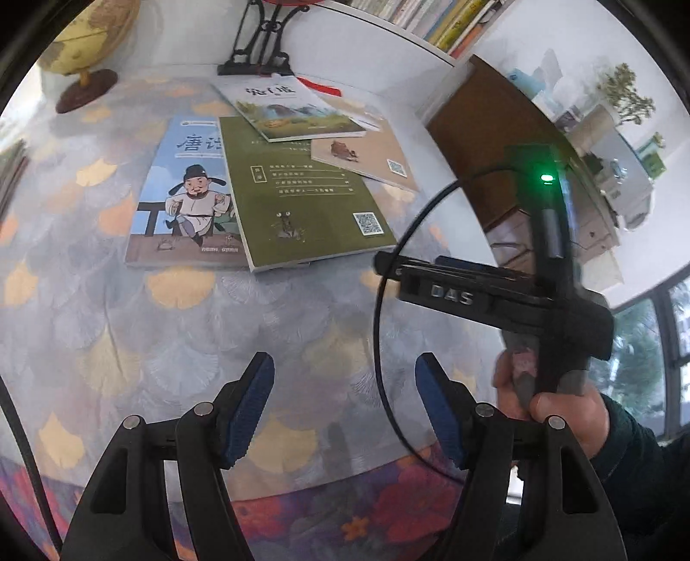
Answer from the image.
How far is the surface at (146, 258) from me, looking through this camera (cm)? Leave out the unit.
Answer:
16.6
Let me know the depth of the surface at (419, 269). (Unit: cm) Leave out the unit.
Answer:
12.9
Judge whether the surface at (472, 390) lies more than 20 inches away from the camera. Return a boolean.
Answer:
False
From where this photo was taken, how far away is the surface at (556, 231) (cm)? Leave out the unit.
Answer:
8.8
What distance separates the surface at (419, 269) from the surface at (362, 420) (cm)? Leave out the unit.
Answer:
13.5
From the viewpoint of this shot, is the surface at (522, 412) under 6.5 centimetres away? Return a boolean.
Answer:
False
